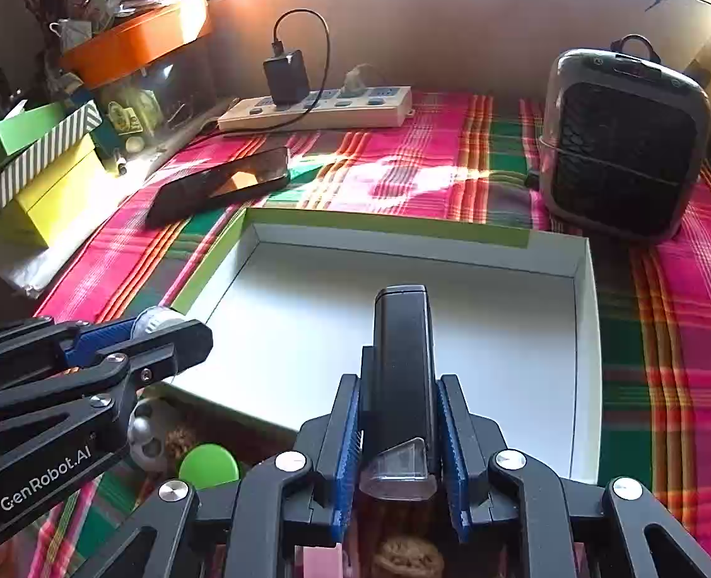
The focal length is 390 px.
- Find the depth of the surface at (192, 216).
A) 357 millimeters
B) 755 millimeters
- A) 357 millimeters
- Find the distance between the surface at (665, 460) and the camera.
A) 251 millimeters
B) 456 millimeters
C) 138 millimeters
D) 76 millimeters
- C) 138 millimeters
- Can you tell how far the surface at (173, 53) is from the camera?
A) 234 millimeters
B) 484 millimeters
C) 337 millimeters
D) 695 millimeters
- B) 484 millimeters
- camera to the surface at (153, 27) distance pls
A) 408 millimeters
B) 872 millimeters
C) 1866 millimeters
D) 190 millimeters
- A) 408 millimeters
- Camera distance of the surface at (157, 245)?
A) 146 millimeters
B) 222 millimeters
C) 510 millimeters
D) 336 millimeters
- D) 336 millimeters
